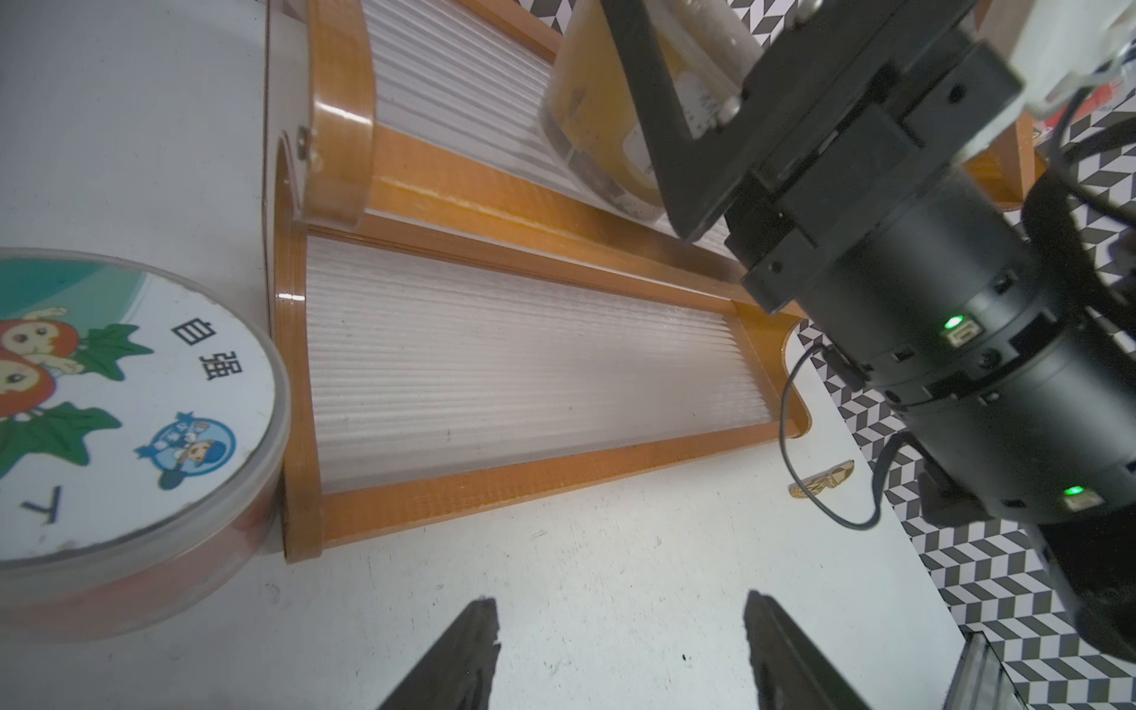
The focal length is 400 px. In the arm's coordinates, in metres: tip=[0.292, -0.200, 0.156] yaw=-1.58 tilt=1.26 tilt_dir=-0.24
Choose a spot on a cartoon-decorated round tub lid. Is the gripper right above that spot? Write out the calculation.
Cartoon-decorated round tub lid: pixel (139, 393)
Where the gripper would land: (421, 670)
Offset right in the picture ~ -0.112 m
Offset up in the picture ~ 0.042 m
Picture right, in the arm's axes = (cos(yaw), sin(yaw)) = (cos(-1.58), sin(-1.58)) = (-0.009, -1.000)
Picture up, in the arm's axes = (-sin(yaw), cos(yaw)) = (1.000, -0.009)
Move = offset right * picture right + offset up * picture up = -0.112 * (-0.009, -1.000) + 0.042 * (1.000, -0.009) = (0.043, 0.112) m
New position = tip + move = (0.292, -0.200) + (0.043, 0.112) = (0.335, -0.088) m
Length of the move = sqrt(0.043**2 + 0.112**2) = 0.120 m
Lined up (within 0.02 m)? 0.120 >= 0.02, so no
